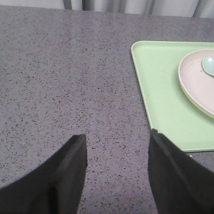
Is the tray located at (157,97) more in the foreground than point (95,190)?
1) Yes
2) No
2
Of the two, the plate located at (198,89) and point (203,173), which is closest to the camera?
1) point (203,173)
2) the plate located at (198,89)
1
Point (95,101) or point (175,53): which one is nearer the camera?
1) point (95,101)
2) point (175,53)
1
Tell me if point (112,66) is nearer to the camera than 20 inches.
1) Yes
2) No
1
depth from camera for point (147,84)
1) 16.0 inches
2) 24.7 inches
1
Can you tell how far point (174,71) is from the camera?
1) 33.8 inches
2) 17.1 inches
2
